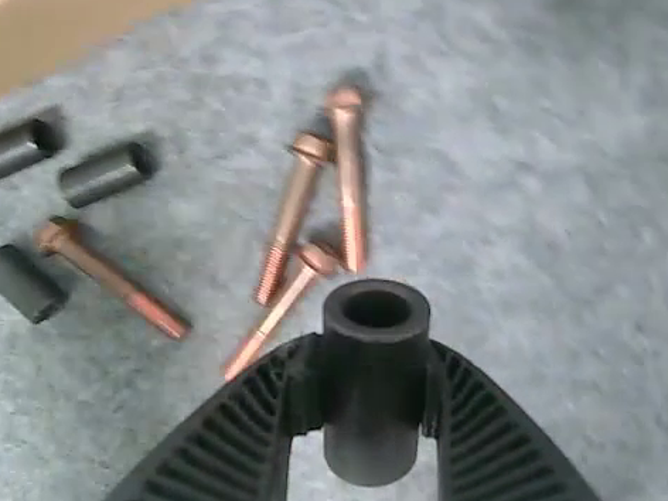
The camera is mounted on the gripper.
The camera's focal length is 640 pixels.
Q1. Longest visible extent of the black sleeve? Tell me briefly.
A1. 4.2 cm.

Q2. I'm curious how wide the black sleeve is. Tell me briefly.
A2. Approximately 1.9 cm.

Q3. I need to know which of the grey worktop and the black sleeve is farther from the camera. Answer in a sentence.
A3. The grey worktop lies farther out.

